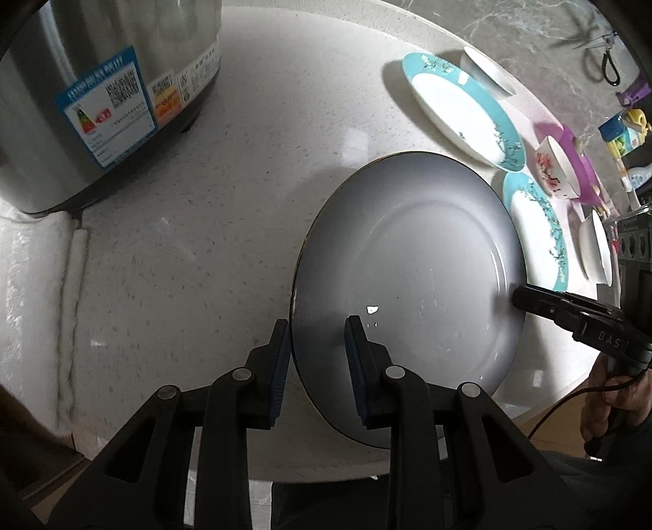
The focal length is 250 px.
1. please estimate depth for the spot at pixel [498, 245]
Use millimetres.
Roughly 163 millimetres
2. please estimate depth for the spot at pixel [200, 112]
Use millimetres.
Roughly 172 millimetres
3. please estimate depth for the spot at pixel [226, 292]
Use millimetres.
Roughly 147 millimetres
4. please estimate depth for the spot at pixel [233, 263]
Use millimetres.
Roughly 152 millimetres
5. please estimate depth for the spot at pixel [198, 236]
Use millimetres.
Roughly 150 millimetres
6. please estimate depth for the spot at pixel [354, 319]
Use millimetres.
Roughly 113 millimetres
